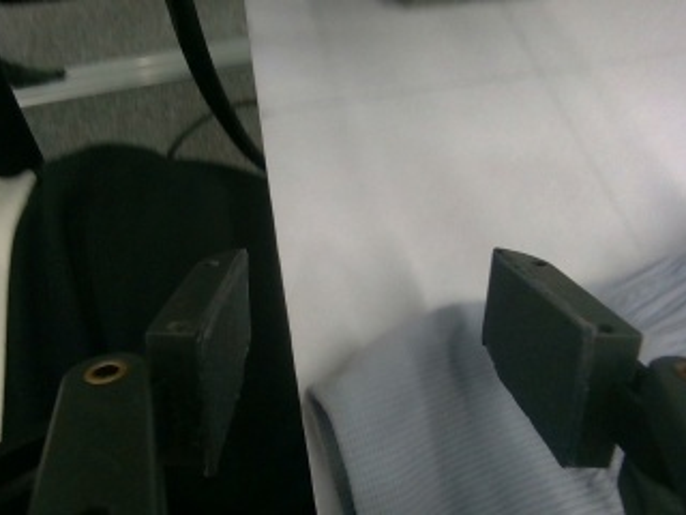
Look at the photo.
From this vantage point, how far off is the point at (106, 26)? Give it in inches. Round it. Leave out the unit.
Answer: 46
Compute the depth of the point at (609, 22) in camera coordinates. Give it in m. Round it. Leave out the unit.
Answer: 0.19
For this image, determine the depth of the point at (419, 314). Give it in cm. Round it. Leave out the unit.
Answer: 14
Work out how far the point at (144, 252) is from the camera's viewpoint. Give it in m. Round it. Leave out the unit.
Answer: 0.22
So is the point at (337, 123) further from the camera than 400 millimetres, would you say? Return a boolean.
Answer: false
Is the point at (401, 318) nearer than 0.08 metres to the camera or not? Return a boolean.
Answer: false
